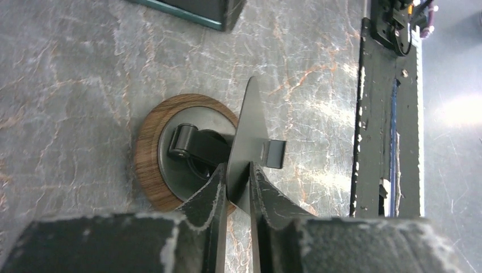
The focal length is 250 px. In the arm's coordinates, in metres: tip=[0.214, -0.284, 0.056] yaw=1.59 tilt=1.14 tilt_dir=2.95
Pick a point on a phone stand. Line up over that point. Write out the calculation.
Phone stand: at (148, 159)
Going straight down, the gripper lands at: (215, 173)
Gap right in the picture ~ -0.052 m
Gap up in the picture ~ 0.005 m
Picture right, in the arm's axes = (cos(yaw), sin(yaw)) = (cos(1.59), sin(1.59)) = (-0.019, 1.000)
Picture up, in the arm's axes = (-sin(yaw), cos(yaw)) = (-1.000, -0.019)
Move = gap right * picture right + gap up * picture up = -0.052 * (-0.019, 1.000) + 0.005 * (-1.000, -0.019) = (-0.004, -0.052) m
New position = tip + move = (0.214, -0.284) + (-0.004, -0.052) = (0.210, -0.336) m
Distance to move = sqrt((-0.004)**2 + (-0.052)**2) = 0.052 m
Lined up already (within 0.02 m)? 0.052 >= 0.02, so no
